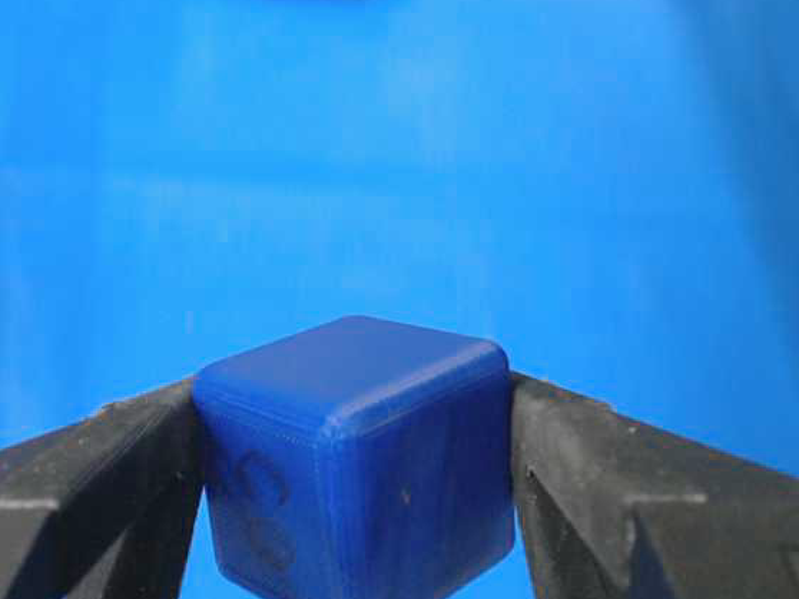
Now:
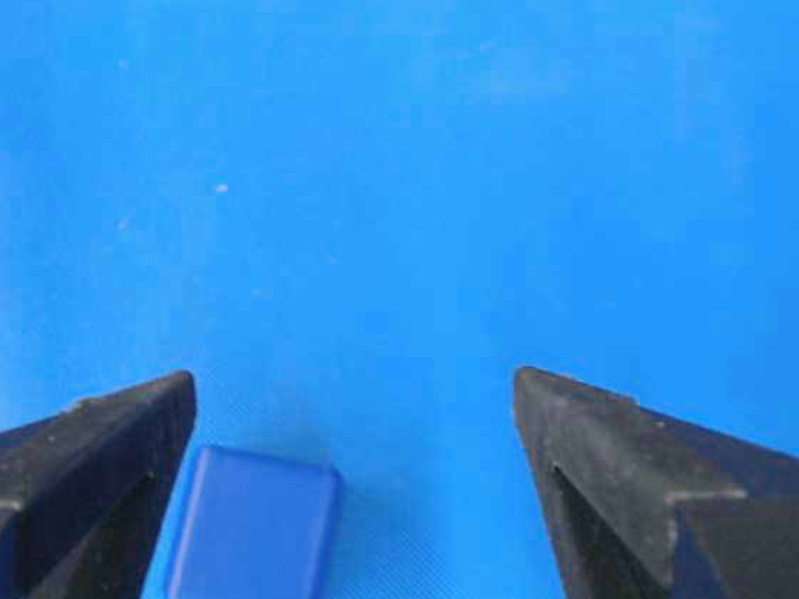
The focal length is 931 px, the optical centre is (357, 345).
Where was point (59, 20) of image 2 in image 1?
[91, 177]
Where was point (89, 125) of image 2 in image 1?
[105, 236]
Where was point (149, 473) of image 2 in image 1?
on the gripper
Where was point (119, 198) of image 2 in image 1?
[120, 278]
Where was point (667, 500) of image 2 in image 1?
on the gripper
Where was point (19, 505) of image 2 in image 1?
on the gripper
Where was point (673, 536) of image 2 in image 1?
on the gripper
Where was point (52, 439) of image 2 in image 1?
on the gripper
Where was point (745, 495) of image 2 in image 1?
on the gripper
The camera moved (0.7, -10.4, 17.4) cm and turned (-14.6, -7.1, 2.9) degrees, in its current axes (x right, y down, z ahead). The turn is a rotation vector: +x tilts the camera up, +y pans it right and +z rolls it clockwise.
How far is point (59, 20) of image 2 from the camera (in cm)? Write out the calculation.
Match in image 1: (91, 177)
Lens distortion: small
Without the rotation = (91, 177) rotated by (14.6, 7.1, -2.9) degrees = (182, -65)
Shift in x = 182 - 59 = 123 px
Pixels from centre = 182 - 357 = -175 px
Depth = (focal length * move right - pixels from centre * move ahead) / shift = (931 * 0.7 - (-175) * 17.4) / 123 = (651.7 - (-3045)) / 123 = 3696.7 / 123 = 30.1 cm
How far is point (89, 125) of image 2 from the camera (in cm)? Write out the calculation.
Match in image 1: (105, 236)
Lens distortion: small
Without the rotation = (105, 236) rotated by (14.6, 7.1, -2.9) degrees = (203, 0)
Shift in y = 0 - 125 = -125 px
Pixels from centre = 0 - 345 = -345 px
Depth = (focal length * move down - pixels from centre * move ahead) / shift = (931 * (-10.4) - (-345) * 17.4) / (-125) = (-9682.4 - (-6003)) / (-125) = -3679.4 / (-125) = 29.4 cm
